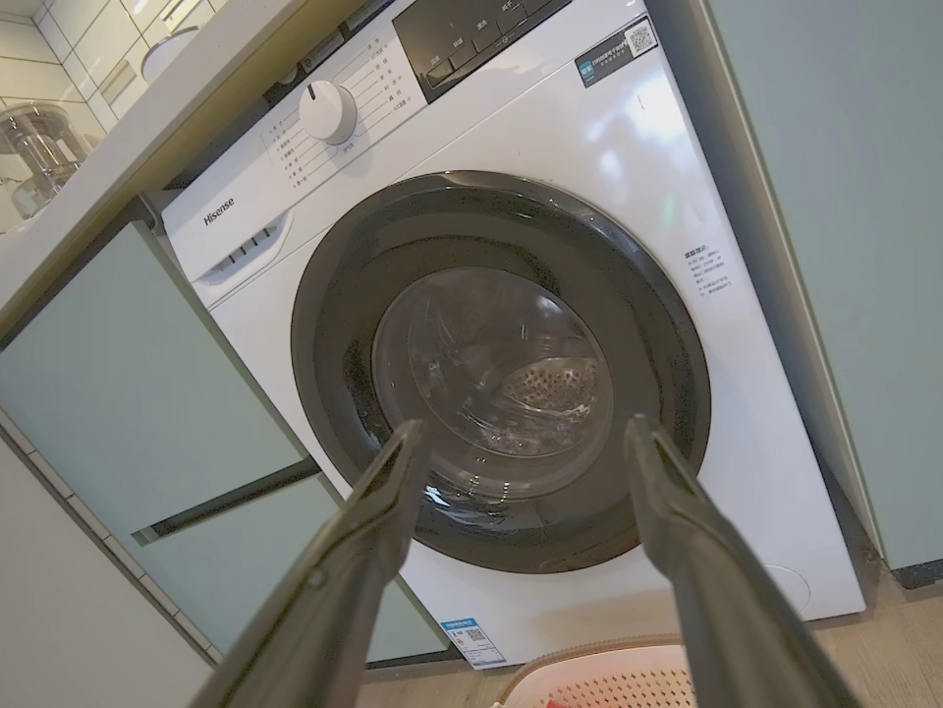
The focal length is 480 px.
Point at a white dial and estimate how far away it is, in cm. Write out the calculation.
Position in the image: (328, 111)
Edges: (300, 101), (356, 123)
Size in the image = sqrt((356 - 300)^2 + (123 - 101)^2) = 60 px
Actual size ≈ 6.1 cm
Distance = focal length * actual size / size in the image = 480 * 6.1 / 60 = 48.8 cm
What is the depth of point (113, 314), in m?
0.64
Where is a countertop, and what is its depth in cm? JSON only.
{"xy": [122, 167], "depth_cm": 51.6}
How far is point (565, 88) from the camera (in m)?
0.42
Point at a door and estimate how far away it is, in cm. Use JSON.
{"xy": [500, 370], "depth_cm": 57.6}
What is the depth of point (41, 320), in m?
0.67
